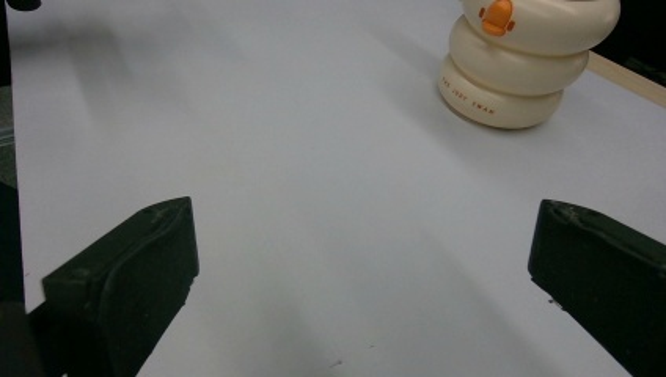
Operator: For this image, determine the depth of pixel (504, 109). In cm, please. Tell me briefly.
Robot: The picture puts pixel (504, 109) at a depth of 25.9 centimeters.
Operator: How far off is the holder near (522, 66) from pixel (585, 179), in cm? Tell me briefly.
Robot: Pixel (585, 179) and the holder near (522, 66) are 9.6 centimeters apart.
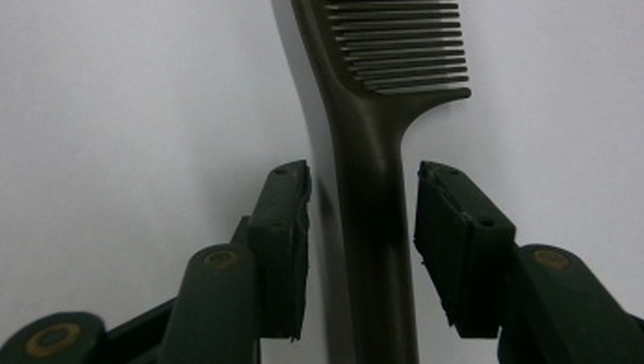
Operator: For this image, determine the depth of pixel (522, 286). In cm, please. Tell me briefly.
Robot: The picture puts pixel (522, 286) at a depth of 6.2 centimeters.
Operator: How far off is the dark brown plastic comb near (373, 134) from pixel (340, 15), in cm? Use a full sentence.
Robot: Pixel (340, 15) and the dark brown plastic comb near (373, 134) are 2.8 centimeters apart.
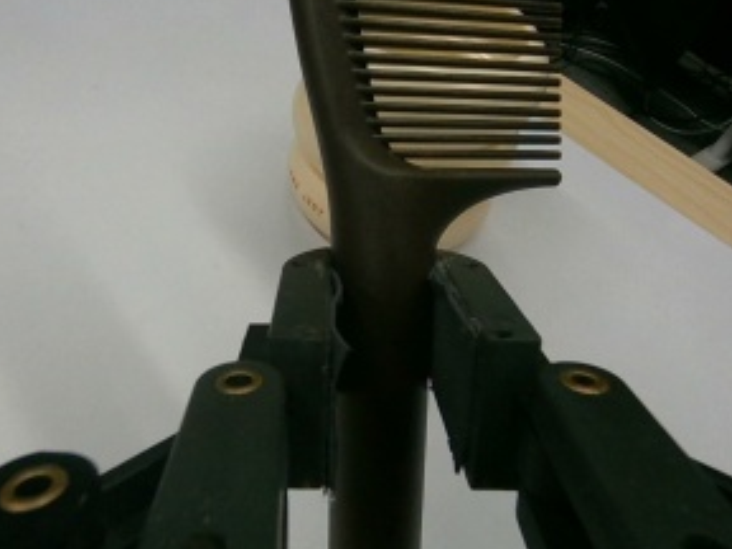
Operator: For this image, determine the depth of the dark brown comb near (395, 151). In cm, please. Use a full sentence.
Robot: The picture puts the dark brown comb near (395, 151) at a depth of 8.8 centimeters.
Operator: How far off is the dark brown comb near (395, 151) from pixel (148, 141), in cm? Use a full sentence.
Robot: Pixel (148, 141) and the dark brown comb near (395, 151) are 24.1 centimeters apart.
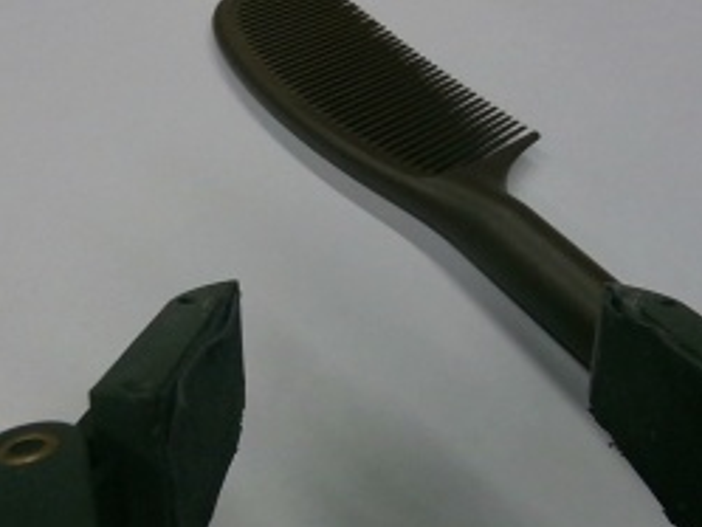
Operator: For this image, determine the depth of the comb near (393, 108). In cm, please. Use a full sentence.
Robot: The picture puts the comb near (393, 108) at a depth of 17.4 centimeters.
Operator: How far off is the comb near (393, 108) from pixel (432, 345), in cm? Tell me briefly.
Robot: Pixel (432, 345) and the comb near (393, 108) are 7.0 centimeters apart.
